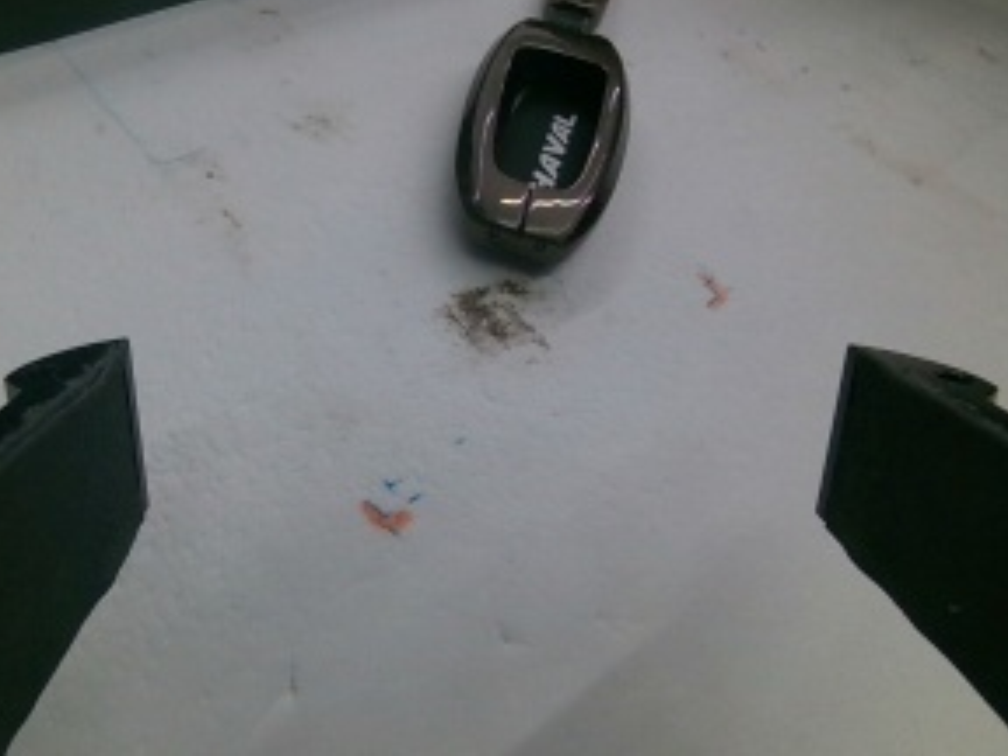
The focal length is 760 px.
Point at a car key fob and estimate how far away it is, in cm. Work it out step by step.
Position in the image: (544, 138)
Edge pixels: (472, 92), (623, 122)
Apparent size = √((623 − 472)² + (122 − 92)²) = 154 px
Physical size ≈ 3.9 cm
Distance = focal length × physical size / apparent size = 760 × 3.9 / 154 = 19.2 cm
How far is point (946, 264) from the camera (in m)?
0.201
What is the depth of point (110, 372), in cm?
8.8
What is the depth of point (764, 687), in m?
0.128
